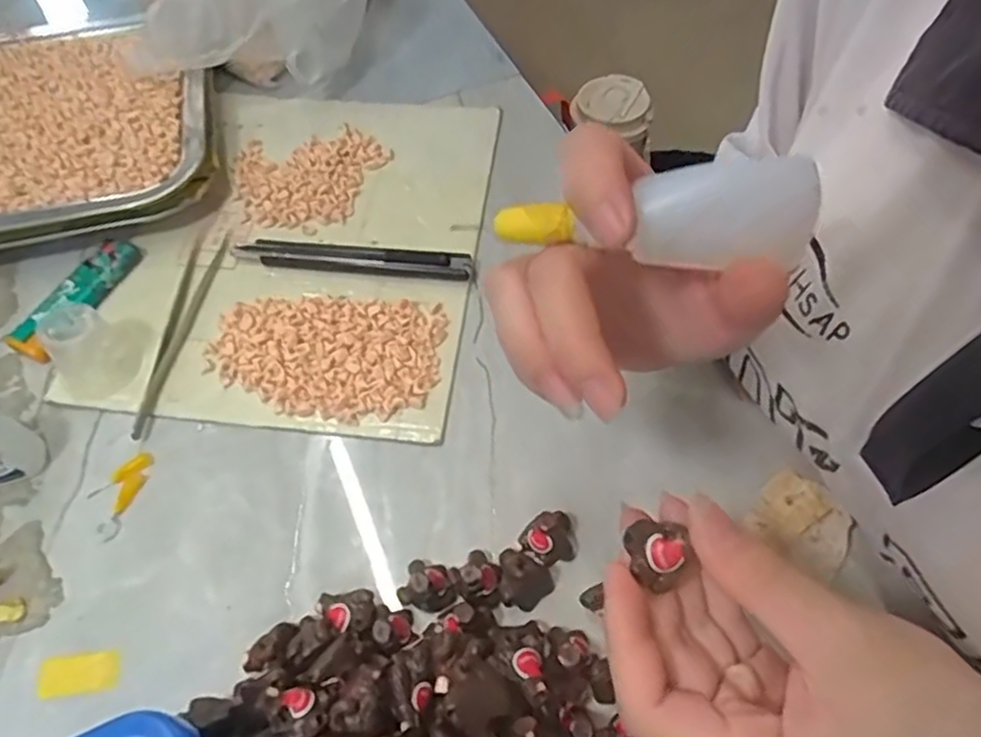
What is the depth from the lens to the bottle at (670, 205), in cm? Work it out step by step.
Edges: (493, 218), (819, 210)
True size across the view ~ 9.4 cm
Size in pixels = sqrt((819 - 493)**2 + (218 - 210)**2) = 326 px
Focal length ~ 690 px
Depth = focal length * true size / size in pixels = 690 * 9.4 / 326 = 19.9 cm
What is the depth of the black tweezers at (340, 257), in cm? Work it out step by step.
Edges: (233, 249), (475, 267)
True size across the view ~ 13.4 cm
Size in pixels = sqrt((475 - 233)**2 + (267 - 249)**2) = 243 px
Depth = focal length * true size / size in pixels = 690 * 13.4 / 243 = 38.0 cm
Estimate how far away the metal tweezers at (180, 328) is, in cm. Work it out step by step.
Edges: (226, 236), (133, 439)
True size across the view ~ 11.7 cm
Size in pixels = sqrt((226 - 133)**2 + (439 - 236)**2) = 223 px
Depth = focal length * true size / size in pixels = 690 * 11.7 / 223 = 36.2 cm
